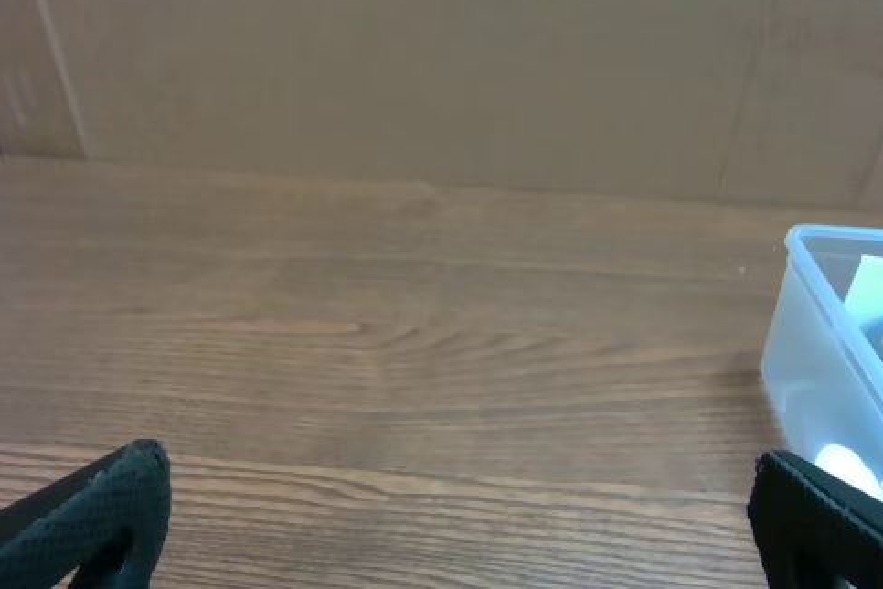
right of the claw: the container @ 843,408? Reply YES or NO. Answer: YES
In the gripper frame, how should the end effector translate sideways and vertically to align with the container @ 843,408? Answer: right 16.6 cm and down 10.0 cm
